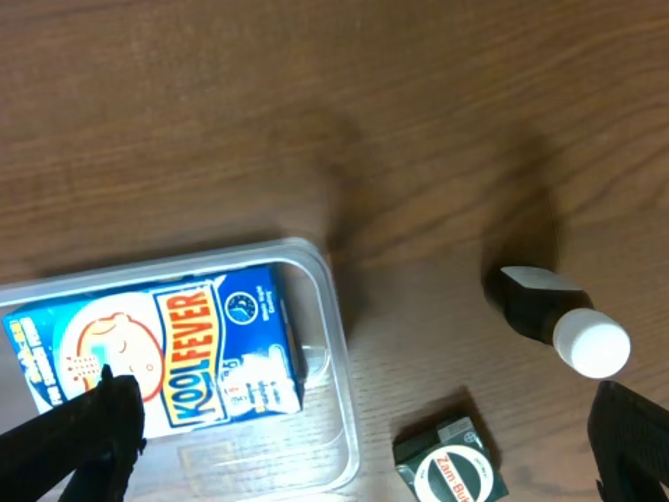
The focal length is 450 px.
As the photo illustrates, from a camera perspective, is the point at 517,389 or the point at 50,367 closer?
the point at 50,367

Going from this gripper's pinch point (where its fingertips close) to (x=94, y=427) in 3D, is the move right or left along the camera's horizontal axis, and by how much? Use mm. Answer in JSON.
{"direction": "left", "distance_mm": 49}

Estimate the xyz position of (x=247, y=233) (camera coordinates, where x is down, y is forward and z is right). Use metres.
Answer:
(-0.012, 0.320, -0.060)

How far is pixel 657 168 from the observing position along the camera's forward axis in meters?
0.298

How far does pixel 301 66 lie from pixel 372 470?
30.2 cm

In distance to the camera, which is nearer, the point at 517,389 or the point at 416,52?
the point at 416,52

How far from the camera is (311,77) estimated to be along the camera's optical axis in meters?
0.299

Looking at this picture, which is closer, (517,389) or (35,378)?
(35,378)

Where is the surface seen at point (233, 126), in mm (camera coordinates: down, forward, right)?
(-83, 307, -67)

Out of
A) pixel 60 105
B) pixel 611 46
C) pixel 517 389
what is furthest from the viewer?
pixel 517 389

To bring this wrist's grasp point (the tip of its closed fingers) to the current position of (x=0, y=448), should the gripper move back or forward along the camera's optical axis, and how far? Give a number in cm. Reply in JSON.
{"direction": "back", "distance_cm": 2.8}

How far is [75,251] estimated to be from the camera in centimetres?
32.9

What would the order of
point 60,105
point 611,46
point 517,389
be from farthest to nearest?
point 517,389 > point 60,105 > point 611,46

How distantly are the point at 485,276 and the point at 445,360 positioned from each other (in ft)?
0.227

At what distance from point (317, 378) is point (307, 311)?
53 millimetres

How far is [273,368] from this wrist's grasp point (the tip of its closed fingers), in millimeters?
218

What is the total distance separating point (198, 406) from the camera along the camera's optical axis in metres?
0.311

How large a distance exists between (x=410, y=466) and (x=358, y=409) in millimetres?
54

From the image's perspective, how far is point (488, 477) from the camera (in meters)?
0.316

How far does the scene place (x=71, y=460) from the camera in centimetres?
7.7

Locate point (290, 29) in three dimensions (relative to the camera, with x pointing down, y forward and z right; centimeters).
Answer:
(-14.3, 29.4, -2.8)

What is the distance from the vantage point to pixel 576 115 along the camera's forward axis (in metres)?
0.294

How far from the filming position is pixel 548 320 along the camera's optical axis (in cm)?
23.9

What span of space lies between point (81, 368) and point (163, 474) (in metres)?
0.116

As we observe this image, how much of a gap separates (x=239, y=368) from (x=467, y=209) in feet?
0.620

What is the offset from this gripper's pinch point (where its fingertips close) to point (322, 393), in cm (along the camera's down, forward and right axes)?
(7.3, 24.6, -1.5)

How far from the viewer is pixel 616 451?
8.2 centimetres
